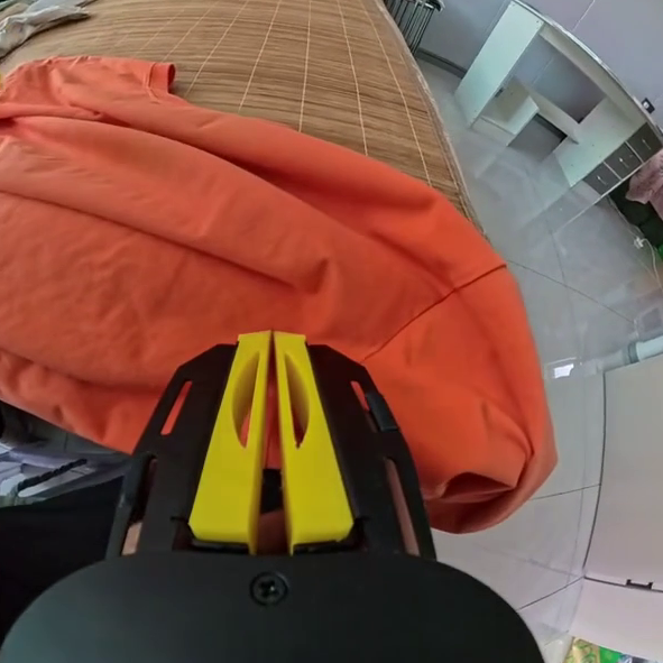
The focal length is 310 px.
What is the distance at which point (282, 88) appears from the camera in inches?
14.15

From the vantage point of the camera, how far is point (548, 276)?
1404 mm

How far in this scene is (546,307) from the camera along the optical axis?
132.5cm

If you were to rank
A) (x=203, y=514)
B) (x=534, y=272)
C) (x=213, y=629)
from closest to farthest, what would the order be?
(x=213, y=629) → (x=203, y=514) → (x=534, y=272)

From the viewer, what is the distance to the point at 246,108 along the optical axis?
0.326m

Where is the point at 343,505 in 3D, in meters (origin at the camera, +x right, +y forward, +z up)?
(0.004, 0.063, -0.038)

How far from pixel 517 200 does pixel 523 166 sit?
44.9cm

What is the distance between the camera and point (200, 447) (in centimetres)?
7.0

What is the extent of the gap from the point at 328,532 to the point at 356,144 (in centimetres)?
38.9

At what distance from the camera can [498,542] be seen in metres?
0.902

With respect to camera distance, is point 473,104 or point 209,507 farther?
point 473,104

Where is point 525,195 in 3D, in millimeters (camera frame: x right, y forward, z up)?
(1171, 1615, 801)

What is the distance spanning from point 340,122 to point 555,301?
1.492 metres

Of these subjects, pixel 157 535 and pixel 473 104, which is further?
pixel 473 104

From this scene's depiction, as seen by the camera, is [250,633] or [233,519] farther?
[233,519]

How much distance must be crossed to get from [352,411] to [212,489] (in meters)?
0.044

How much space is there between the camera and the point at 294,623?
3.6 cm

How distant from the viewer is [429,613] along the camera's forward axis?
0.040 meters

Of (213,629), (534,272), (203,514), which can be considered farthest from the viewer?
(534,272)

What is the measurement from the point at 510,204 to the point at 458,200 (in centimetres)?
154.6

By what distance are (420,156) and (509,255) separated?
4.069 feet

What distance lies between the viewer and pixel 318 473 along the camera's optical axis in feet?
0.229

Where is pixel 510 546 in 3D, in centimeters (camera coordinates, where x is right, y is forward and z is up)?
(70.7, 90.8, -76.9)
